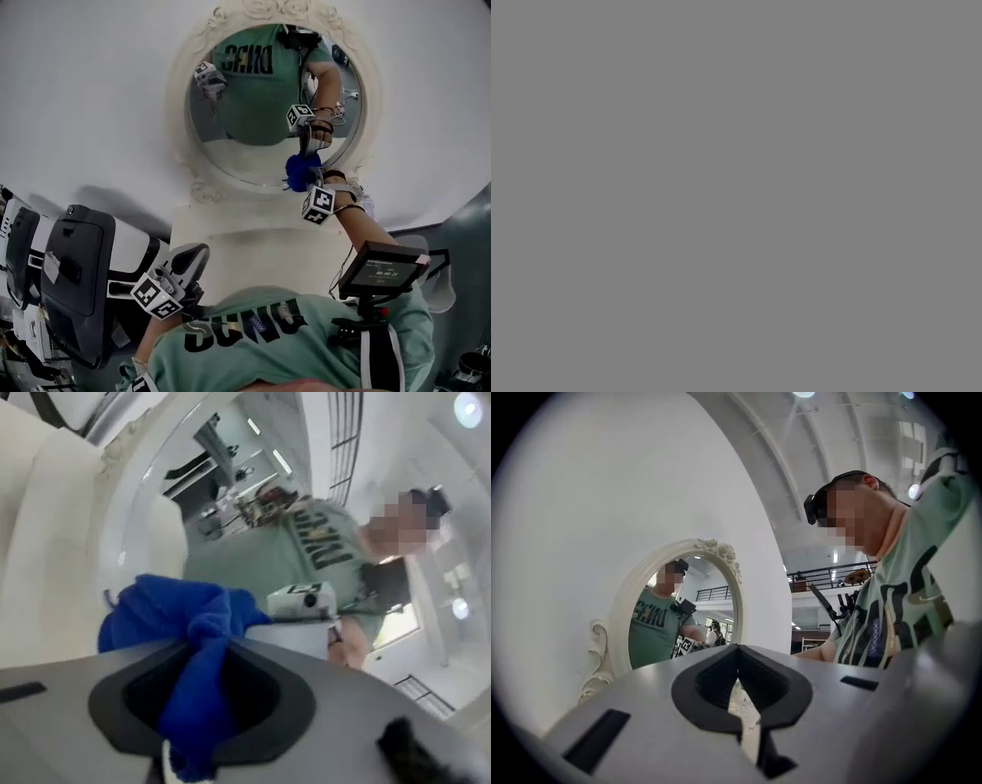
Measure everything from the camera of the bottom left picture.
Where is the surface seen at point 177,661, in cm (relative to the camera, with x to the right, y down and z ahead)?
(-3.5, 4.1, 9.0)

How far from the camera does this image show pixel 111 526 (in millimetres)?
203

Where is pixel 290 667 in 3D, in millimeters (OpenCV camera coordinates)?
(20, 35, 79)

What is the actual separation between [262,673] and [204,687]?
0.034 metres

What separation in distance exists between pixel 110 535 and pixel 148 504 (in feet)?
0.275

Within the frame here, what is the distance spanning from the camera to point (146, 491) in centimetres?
22.3

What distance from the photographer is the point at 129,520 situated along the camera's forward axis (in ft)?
0.721

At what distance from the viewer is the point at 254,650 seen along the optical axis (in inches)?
3.68

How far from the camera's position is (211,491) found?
872mm

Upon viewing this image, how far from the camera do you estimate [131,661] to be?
2.70 inches

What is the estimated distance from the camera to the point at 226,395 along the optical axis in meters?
0.175

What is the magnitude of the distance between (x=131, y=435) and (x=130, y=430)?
0.059 feet

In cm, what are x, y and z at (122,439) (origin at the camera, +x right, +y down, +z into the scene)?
(-23.0, -28.2, 20.6)

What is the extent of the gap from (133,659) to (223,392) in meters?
0.353

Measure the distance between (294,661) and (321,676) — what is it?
0.051 ft

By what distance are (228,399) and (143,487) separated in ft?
0.679

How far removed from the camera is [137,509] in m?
0.224

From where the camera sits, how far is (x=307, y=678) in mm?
71
